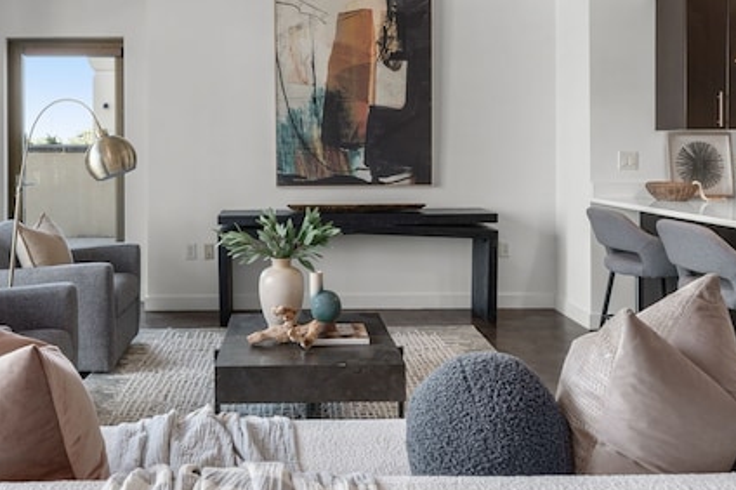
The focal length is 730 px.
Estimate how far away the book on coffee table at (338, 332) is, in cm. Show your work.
Edge pixels: (313, 342), (370, 340)
Physical size ~ 23.8 cm
Apparent size = sqrt((370 - 313)**2 + (342 - 340)**2) = 57 px
Distance from the camera = focal length * physical size / apparent size = 730 * 23.8 / 57 = 304.8 cm
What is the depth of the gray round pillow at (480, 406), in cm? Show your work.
Edge pixels: (404, 421), (567, 421)
Physical size ~ 26.9 cm
Apparent size = 567 - 404 = 163 px
Distance from the camera = focal length * physical size / apparent size = 730 * 26.9 / 163 = 120.5 cm
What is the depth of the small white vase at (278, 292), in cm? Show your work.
Edge pixels: (273, 258), (273, 326)
Physical size ~ 29.6 cm
Apparent size = 326 - 258 = 68 px
Distance from the camera = focal length * physical size / apparent size = 730 * 29.6 / 68 = 317.8 cm
